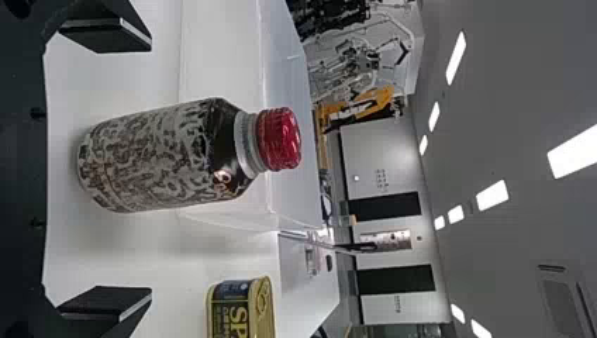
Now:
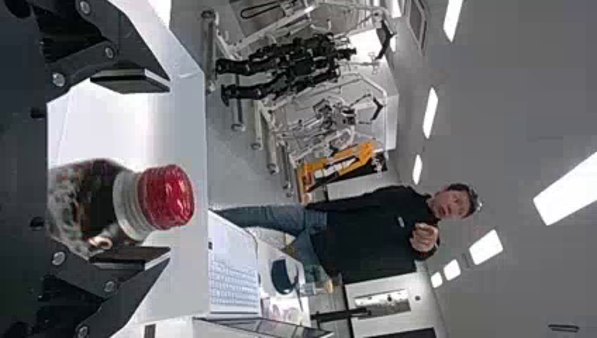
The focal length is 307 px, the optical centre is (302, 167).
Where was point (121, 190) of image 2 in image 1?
moved
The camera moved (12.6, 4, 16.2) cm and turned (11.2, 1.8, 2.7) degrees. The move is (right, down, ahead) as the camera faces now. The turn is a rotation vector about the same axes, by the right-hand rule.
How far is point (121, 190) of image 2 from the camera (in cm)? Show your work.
In image 1: it moved, so can't triangulate
Depth ≈ 15.3 cm
